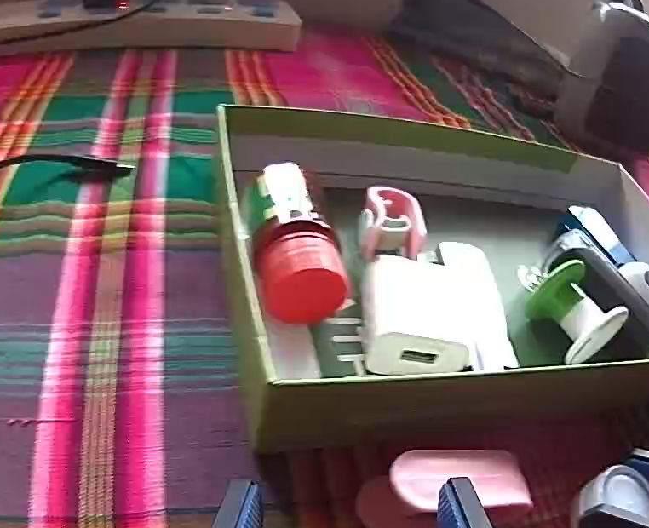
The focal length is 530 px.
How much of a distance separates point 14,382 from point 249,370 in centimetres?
7.7

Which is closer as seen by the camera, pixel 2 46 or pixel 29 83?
pixel 29 83

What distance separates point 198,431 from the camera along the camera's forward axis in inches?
5.68

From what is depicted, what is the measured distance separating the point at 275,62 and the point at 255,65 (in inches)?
0.71

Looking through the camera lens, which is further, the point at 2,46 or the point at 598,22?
the point at 598,22

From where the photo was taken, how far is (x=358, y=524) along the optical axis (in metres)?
0.13

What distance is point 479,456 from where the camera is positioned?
0.441 feet

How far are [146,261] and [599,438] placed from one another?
186 mm

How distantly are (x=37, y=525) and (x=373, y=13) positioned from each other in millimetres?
514

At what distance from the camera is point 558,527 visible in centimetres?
14.3

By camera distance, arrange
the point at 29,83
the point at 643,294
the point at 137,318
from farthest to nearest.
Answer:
1. the point at 29,83
2. the point at 643,294
3. the point at 137,318

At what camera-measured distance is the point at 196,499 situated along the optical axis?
12.8cm

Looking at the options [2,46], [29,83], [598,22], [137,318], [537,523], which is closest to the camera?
[537,523]

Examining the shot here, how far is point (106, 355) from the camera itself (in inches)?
6.17

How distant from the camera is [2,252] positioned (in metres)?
0.18

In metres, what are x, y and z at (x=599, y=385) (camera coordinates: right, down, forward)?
(0.096, 0.039, 0.162)

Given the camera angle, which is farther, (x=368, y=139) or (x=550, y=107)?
(x=550, y=107)

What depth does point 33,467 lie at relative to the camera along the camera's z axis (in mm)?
123

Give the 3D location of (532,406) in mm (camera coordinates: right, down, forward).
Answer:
(69, 46, 159)

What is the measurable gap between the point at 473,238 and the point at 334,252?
10.2 cm

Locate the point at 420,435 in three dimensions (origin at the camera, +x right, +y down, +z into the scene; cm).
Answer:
(3.0, 5.3, 15.5)

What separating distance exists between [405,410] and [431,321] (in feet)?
0.12

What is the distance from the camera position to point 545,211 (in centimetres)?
28.5
